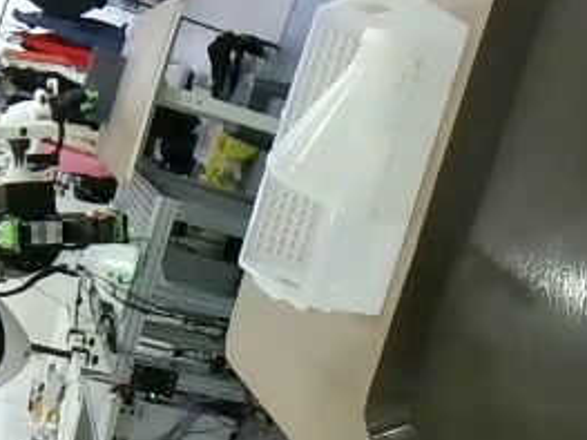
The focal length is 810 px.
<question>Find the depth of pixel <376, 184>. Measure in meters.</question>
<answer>0.666 meters</answer>
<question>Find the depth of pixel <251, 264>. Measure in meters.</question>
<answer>0.825 meters</answer>
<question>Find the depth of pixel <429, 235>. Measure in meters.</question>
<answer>0.603 meters</answer>
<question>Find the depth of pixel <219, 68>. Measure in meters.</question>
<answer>4.473 meters</answer>
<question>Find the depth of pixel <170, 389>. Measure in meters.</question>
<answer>2.572 meters</answer>
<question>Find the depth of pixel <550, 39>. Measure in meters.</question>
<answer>0.565 meters</answer>
